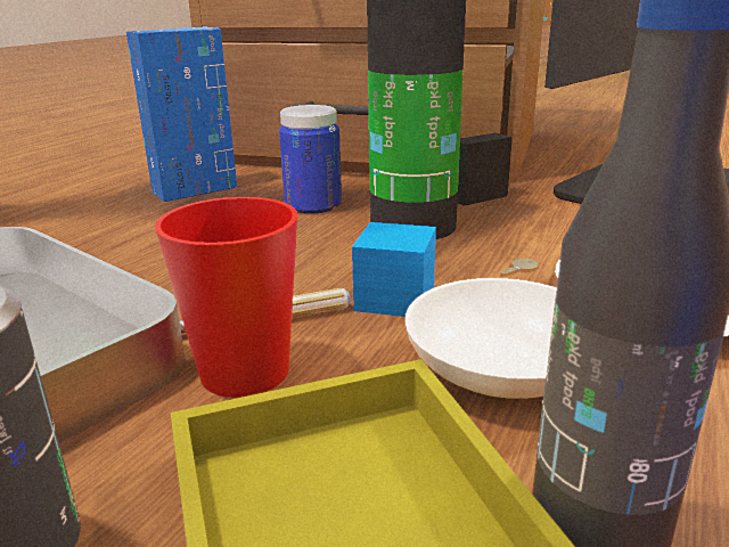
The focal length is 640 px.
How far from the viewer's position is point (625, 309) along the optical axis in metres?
0.213

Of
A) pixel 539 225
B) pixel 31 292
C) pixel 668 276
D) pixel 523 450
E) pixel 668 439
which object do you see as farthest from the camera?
pixel 539 225

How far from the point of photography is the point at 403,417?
362 mm

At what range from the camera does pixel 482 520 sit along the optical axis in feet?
0.959

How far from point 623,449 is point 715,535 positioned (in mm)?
97

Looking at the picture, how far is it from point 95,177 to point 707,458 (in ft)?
2.547

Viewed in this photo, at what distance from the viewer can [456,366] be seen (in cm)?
35.4

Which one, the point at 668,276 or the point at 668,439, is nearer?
the point at 668,276

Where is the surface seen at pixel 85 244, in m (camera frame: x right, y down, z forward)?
(-0.273, -0.029, 0.624)

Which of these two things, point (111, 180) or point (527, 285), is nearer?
point (527, 285)

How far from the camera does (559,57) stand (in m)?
0.498

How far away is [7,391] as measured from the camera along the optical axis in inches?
9.19

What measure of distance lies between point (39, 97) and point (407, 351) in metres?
1.383

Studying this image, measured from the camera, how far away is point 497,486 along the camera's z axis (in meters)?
0.286

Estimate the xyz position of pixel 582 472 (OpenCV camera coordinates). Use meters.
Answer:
(0.085, 0.077, 0.247)

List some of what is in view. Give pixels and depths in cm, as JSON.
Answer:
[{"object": "key", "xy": [521, 267], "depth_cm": 54.8}, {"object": "jar", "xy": [310, 158], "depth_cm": 66.3}, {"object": "box", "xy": [483, 168], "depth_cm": 70.3}, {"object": "bowl", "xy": [485, 334], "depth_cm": 44.3}]

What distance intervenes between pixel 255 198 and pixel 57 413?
6.59 inches

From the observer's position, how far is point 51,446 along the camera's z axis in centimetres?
26.2
